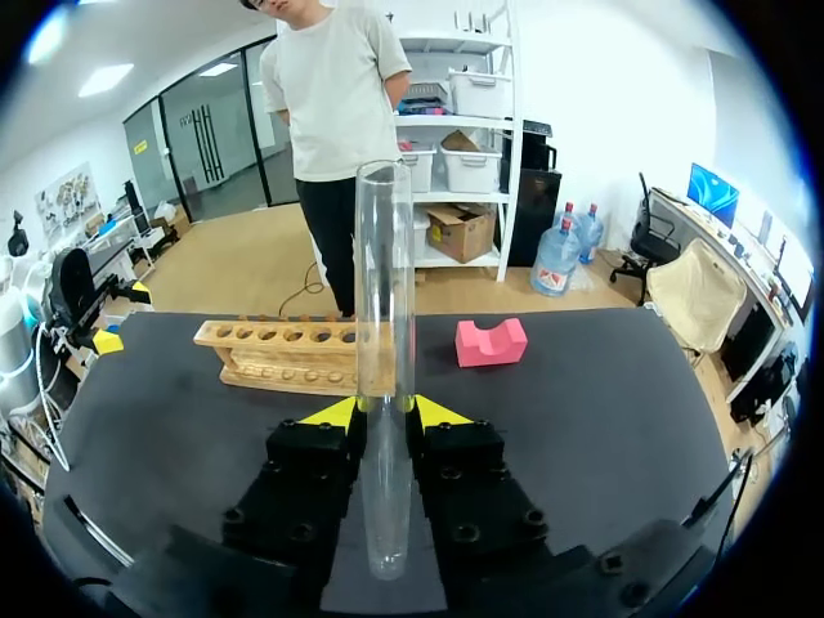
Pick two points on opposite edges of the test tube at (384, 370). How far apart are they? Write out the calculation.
Real size ≈ 2.0 cm
Edge pixels: (358, 370), (413, 370)
Size in pixels = 413 - 358 = 55 px
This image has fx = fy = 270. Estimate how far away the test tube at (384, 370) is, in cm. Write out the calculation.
Depth = focal length × real size / size in pixels = 270 × 2.0 / 55 = 9.8 cm
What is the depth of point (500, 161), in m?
1.444
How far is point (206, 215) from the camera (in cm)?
318.7
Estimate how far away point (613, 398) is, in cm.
24.6
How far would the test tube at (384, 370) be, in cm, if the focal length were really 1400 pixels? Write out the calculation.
Depth = focal length × real size / size in pixels = 1400 × 2.0 / 55 = 50.9 cm
